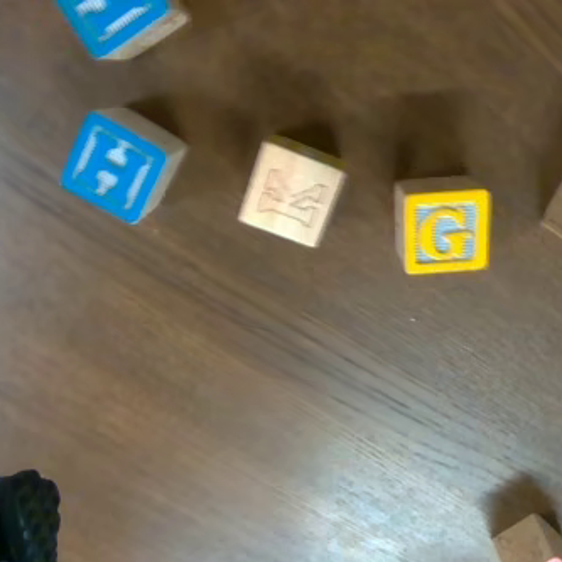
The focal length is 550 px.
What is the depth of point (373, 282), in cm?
24.2
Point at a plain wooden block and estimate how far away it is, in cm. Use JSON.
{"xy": [299, 178], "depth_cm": 19.4}
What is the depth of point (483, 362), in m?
0.258
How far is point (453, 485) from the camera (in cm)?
28.5
